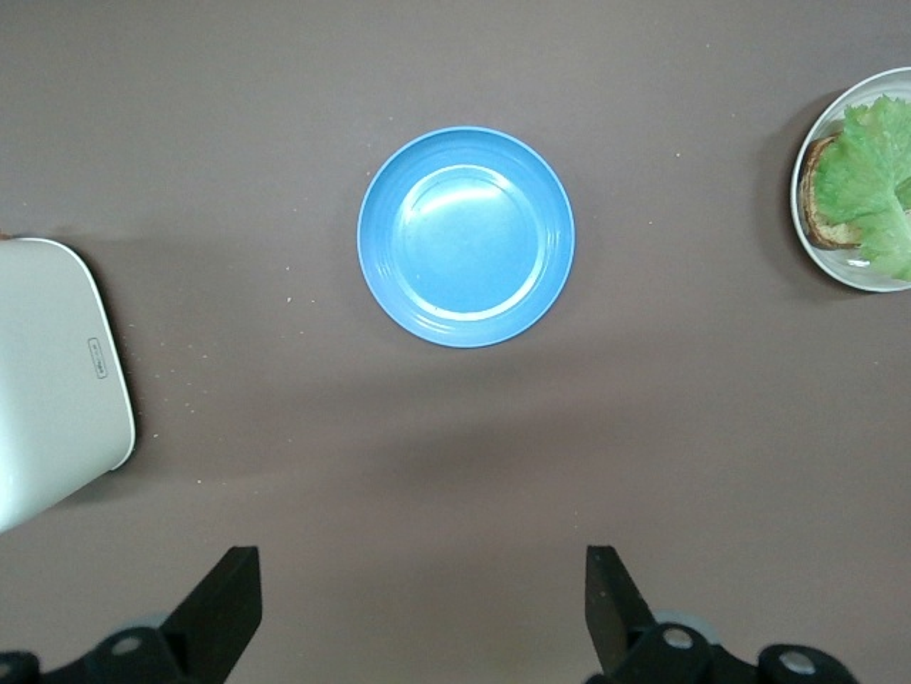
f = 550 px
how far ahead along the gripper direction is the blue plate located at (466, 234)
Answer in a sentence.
The forward offset of the blue plate located at (466, 234) from the gripper's fingertips along the gripper's axis is 366 mm.

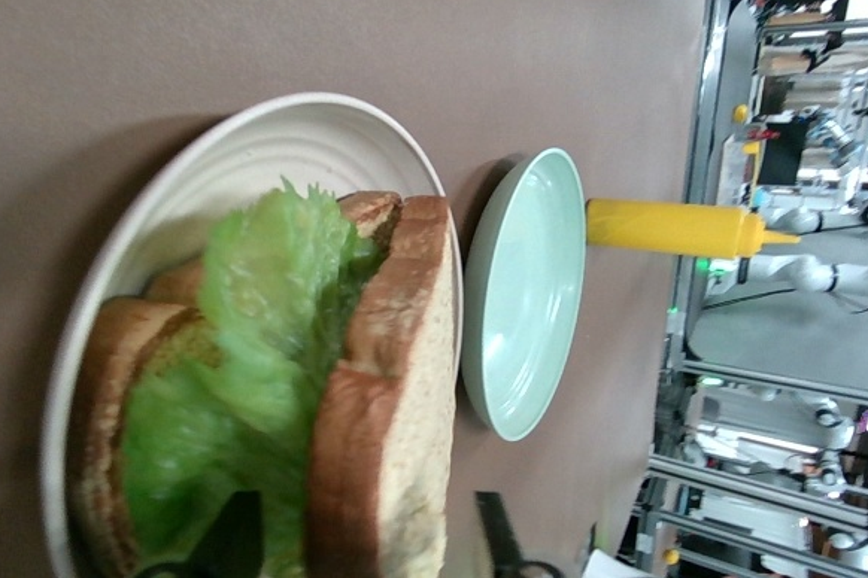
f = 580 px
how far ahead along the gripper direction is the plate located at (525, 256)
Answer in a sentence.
The forward offset of the plate located at (525, 256) from the gripper's fingertips along the gripper's axis is 271 mm.

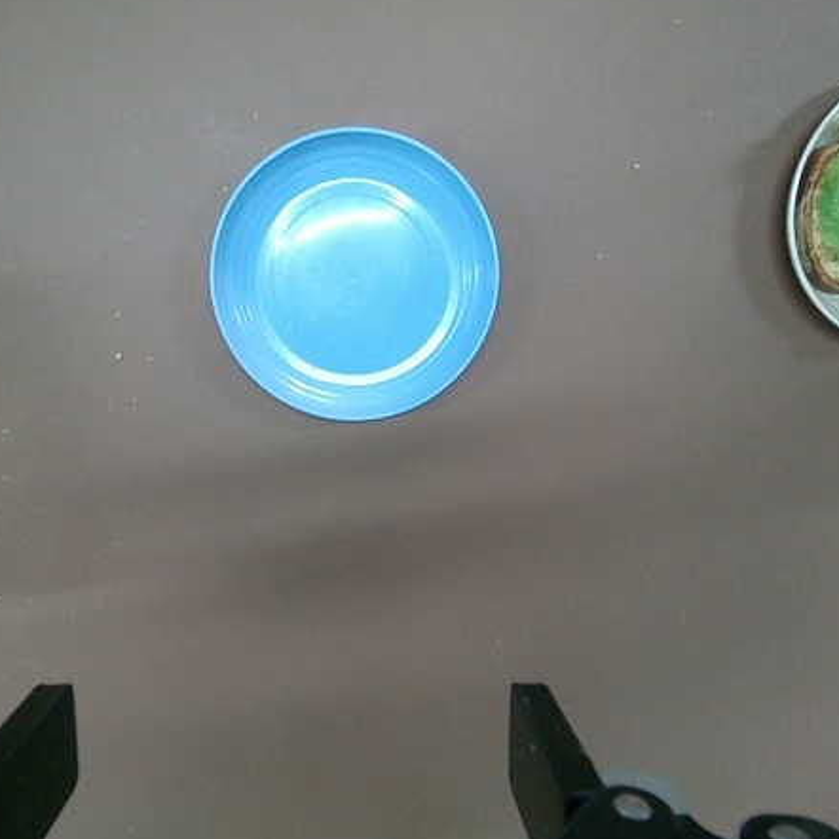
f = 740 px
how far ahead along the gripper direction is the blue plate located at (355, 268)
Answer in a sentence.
The forward offset of the blue plate located at (355, 268) from the gripper's fingertips along the gripper's axis is 367 mm.

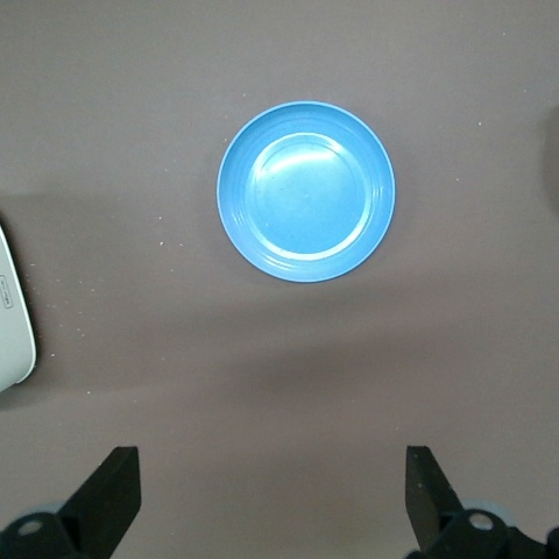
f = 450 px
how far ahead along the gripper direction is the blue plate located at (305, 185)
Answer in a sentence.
The forward offset of the blue plate located at (305, 185) from the gripper's fingertips along the gripper's axis is 365 mm.

